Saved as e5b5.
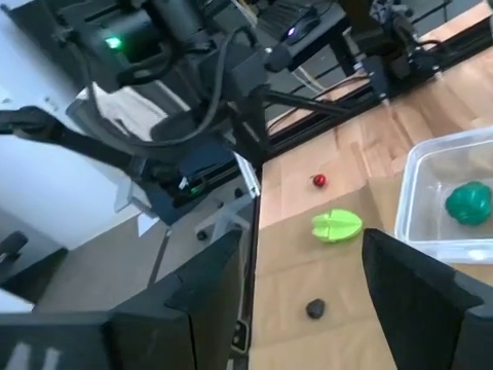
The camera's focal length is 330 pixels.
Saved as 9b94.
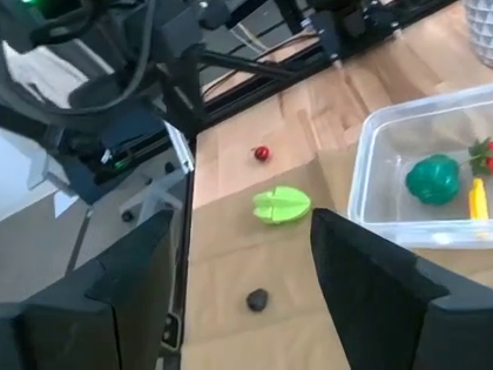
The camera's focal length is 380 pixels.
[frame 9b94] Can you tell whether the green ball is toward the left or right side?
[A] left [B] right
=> [B] right
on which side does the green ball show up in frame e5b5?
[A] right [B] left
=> [A] right
